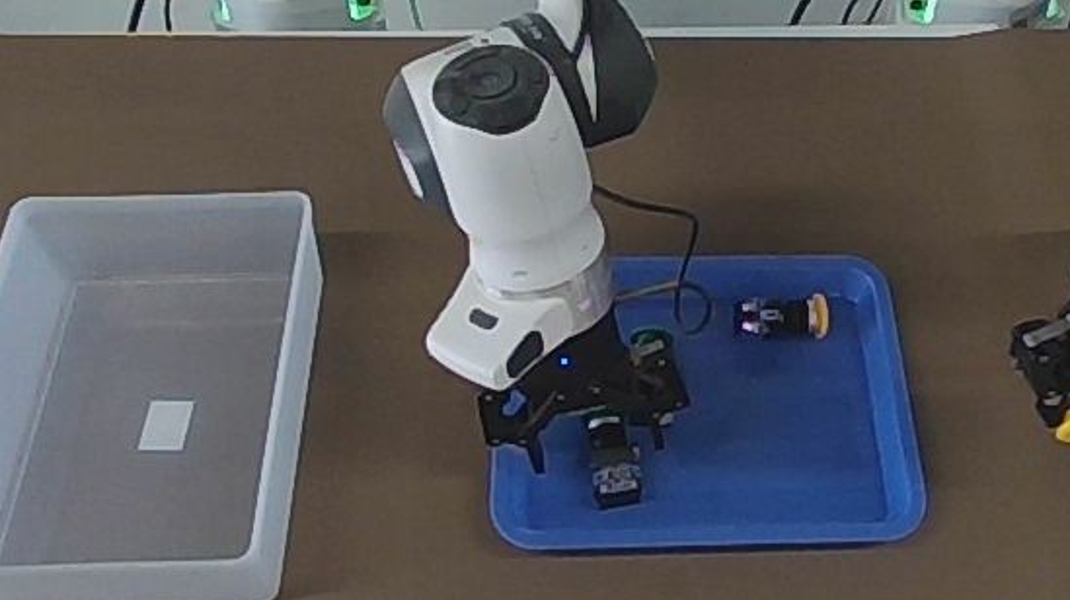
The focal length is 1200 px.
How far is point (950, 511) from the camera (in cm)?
93.9
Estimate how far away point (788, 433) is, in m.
0.974
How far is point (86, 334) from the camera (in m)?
1.018
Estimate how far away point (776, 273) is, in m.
1.049
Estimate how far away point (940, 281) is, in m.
1.072
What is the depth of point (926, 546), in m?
0.921
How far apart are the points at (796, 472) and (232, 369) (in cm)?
47.4
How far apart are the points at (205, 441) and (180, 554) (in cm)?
9.6
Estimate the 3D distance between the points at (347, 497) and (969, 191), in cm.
62.6
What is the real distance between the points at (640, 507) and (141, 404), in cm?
41.8
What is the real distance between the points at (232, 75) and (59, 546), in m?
0.502
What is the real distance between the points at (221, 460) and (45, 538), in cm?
13.5
